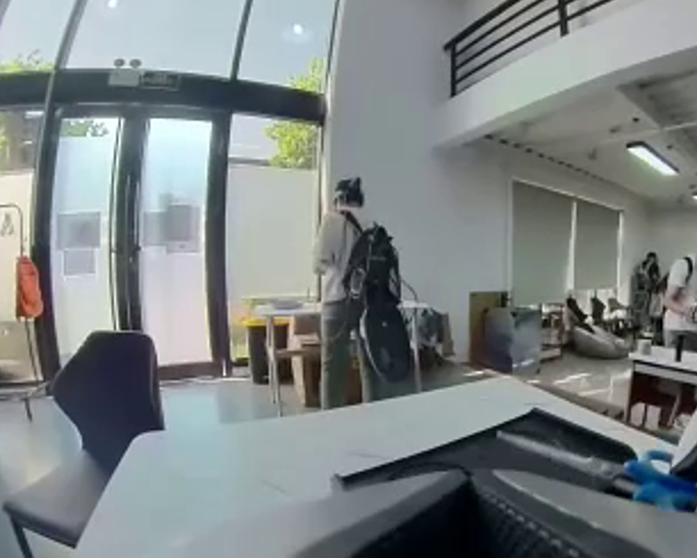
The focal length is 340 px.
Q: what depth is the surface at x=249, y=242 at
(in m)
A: around 3.520m
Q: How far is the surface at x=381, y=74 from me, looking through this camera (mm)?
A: around 3575mm
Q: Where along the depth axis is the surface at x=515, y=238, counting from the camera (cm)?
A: around 425.3cm
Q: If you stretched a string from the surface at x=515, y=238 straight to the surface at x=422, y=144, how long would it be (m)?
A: around 1.787m
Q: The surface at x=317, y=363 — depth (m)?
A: around 2.731m
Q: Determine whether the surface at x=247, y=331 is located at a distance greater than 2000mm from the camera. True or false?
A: true
